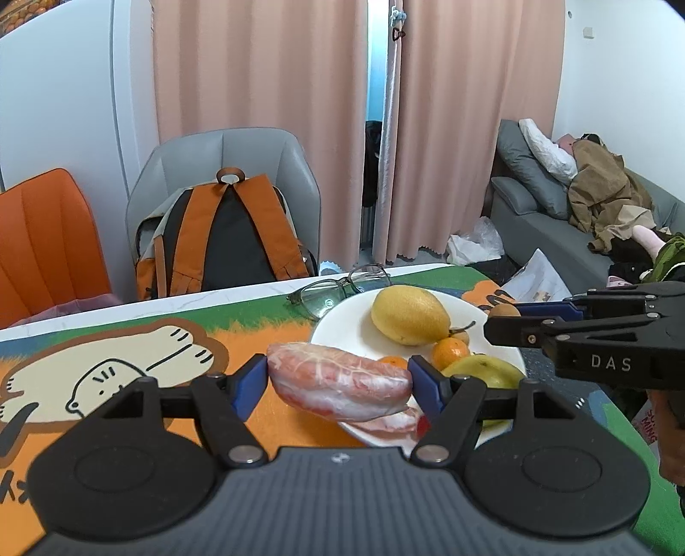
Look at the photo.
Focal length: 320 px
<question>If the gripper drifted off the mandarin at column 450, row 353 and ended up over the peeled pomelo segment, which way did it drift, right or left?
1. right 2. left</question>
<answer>2</answer>
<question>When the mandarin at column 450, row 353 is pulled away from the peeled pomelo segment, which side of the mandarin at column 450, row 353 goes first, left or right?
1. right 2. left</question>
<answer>1</answer>
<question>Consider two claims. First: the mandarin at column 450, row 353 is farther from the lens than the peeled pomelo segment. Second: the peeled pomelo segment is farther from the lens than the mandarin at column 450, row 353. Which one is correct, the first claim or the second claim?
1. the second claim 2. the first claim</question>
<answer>2</answer>
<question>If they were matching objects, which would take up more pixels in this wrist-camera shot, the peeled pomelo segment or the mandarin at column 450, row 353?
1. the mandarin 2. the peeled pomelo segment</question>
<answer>2</answer>
